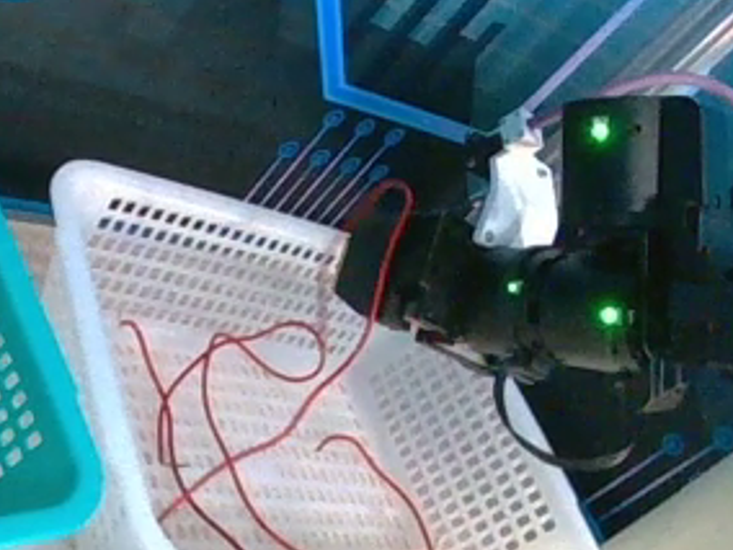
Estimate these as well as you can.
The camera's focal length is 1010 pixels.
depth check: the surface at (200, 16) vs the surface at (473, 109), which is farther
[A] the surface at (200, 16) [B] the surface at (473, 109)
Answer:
B
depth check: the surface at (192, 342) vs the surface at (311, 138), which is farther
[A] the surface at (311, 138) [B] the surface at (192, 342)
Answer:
A
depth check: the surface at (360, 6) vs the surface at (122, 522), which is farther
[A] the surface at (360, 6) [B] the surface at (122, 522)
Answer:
A
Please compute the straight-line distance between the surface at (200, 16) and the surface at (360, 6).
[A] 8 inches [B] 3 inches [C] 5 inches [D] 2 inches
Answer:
C
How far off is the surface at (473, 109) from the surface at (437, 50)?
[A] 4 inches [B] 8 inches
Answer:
A
